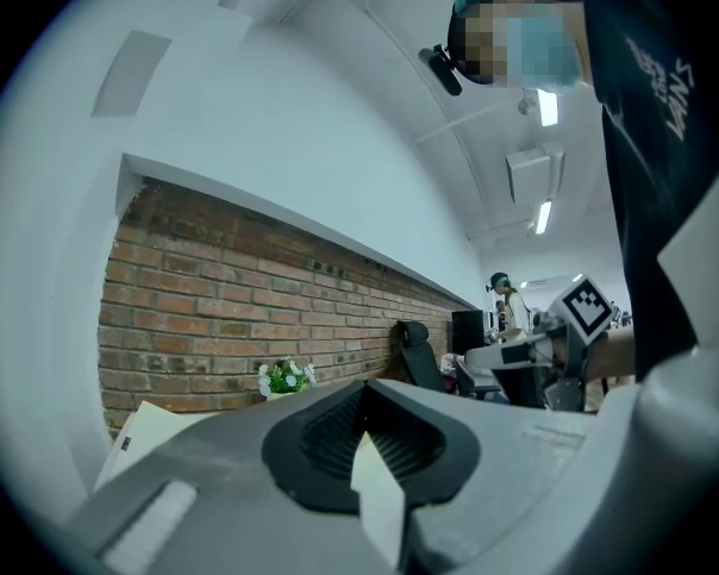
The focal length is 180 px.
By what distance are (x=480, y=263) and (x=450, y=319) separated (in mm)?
2817

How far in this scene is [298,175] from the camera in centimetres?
57.1

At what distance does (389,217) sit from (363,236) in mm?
306

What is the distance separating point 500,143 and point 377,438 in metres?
2.854

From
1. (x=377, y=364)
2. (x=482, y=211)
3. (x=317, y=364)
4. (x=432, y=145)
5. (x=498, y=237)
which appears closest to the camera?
(x=317, y=364)

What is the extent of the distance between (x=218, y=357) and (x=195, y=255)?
1.054 ft

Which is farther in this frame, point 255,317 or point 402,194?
point 402,194

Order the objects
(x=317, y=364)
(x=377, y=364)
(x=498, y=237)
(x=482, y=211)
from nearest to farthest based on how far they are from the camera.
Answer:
1. (x=317, y=364)
2. (x=377, y=364)
3. (x=482, y=211)
4. (x=498, y=237)

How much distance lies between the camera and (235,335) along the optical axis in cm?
49.5

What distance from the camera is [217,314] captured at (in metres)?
0.465

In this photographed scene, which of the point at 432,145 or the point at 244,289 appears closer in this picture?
the point at 244,289

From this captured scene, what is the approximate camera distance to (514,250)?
11.169ft

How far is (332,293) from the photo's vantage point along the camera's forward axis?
2.660 feet

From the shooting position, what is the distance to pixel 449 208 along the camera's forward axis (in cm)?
225.2

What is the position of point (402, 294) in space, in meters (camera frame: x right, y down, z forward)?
(0.308, 0.051, 1.254)

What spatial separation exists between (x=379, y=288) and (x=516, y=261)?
4317mm

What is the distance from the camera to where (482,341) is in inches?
59.40

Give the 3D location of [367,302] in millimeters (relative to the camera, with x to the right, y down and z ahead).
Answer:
(42, 85, 974)

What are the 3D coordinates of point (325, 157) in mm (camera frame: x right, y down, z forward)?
(-147, -567, 678)

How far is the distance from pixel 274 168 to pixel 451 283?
1.795 metres

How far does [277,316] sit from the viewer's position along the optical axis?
2.012 ft

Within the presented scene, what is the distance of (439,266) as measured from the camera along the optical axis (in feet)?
5.016

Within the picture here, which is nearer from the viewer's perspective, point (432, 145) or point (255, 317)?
point (255, 317)
